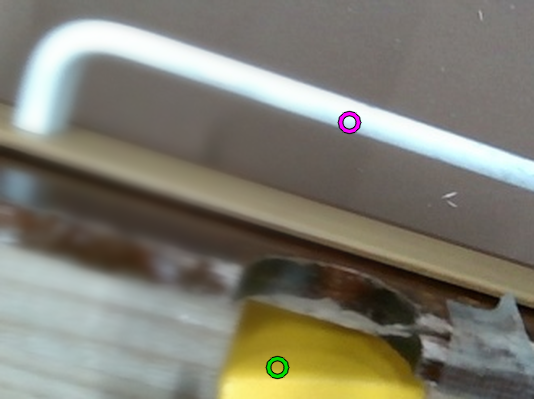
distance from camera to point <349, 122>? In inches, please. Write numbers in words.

six inches

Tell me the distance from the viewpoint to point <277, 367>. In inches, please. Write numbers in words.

five inches

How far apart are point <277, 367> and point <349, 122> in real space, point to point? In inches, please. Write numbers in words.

two inches

